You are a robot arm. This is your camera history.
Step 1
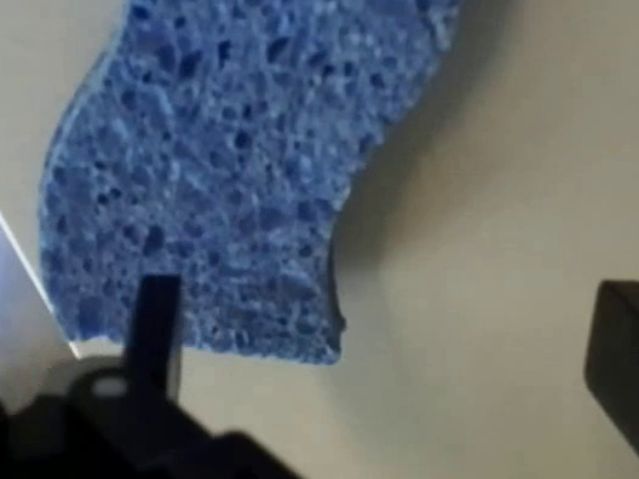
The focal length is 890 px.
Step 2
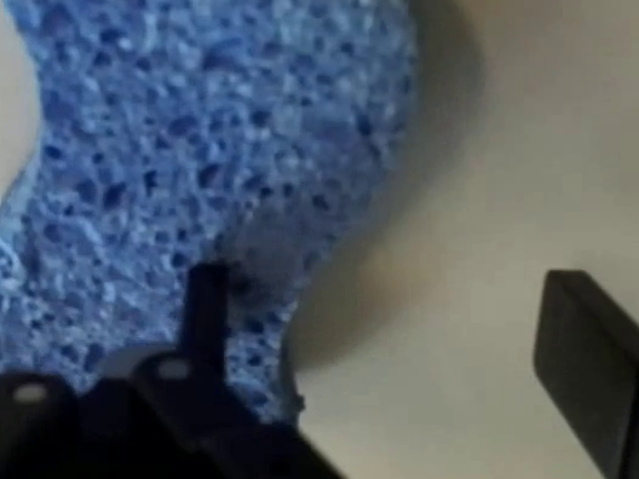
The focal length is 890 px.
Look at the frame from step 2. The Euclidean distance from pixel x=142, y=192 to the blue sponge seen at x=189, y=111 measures 2 cm.
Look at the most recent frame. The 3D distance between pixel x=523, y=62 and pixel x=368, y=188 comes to 4 cm.
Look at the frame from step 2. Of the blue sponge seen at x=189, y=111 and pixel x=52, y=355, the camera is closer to the blue sponge seen at x=189, y=111.
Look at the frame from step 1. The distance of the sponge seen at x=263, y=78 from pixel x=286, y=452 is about 11 cm.
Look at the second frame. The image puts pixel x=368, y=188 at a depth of 16 cm.
